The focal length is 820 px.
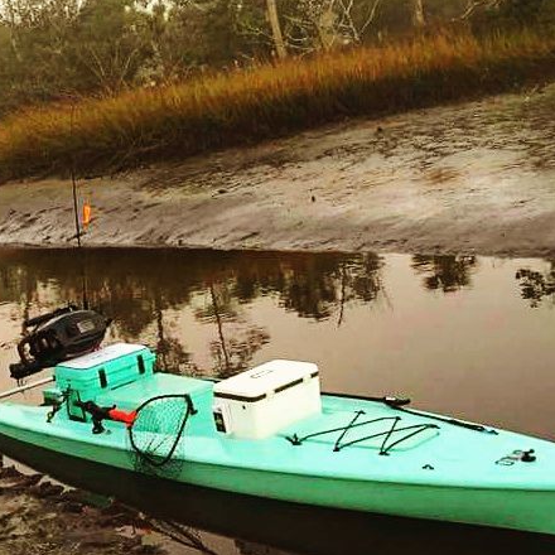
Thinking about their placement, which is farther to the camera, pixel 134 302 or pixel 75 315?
pixel 134 302

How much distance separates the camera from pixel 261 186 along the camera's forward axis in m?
9.98

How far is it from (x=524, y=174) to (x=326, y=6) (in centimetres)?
333

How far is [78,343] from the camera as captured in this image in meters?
4.68

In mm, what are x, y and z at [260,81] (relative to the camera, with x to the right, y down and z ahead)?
(-223, -2546, 10936)

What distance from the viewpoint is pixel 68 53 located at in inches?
423

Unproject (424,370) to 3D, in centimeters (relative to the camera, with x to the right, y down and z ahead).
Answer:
(88, 56, 491)

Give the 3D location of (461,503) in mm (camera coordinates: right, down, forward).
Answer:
(704, 868, 3109)

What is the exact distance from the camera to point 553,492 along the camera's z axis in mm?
2913

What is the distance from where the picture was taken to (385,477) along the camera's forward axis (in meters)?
3.19

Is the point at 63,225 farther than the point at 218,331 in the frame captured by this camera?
Yes

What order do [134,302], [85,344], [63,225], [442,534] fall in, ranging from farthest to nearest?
[63,225] → [134,302] → [85,344] → [442,534]

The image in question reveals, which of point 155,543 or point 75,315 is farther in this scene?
point 75,315

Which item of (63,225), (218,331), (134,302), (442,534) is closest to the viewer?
(442,534)

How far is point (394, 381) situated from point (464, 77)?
6.52 metres

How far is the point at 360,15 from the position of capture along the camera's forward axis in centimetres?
997

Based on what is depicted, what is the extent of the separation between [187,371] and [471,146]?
485cm

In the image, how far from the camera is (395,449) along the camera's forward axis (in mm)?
3362

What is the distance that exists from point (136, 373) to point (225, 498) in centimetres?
102

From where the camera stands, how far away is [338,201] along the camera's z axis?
893 centimetres

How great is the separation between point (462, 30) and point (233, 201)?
344cm

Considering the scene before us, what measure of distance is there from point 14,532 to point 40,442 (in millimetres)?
1048

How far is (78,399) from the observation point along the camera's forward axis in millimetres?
4336
